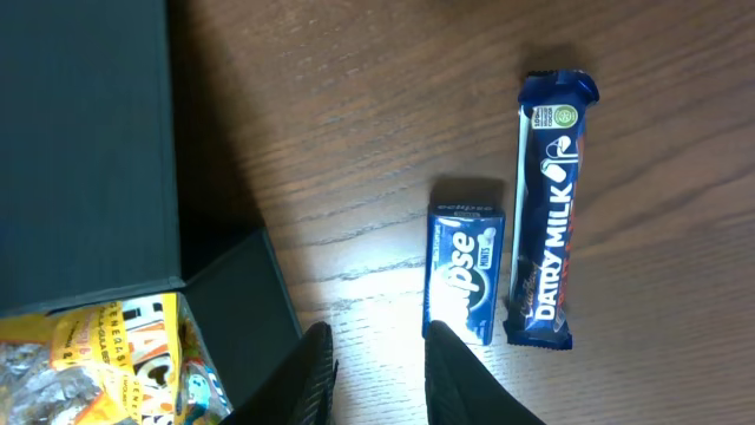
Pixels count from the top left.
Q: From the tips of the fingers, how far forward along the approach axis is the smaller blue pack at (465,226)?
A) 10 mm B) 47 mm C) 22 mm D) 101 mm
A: D
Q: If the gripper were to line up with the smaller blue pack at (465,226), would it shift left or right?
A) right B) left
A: A
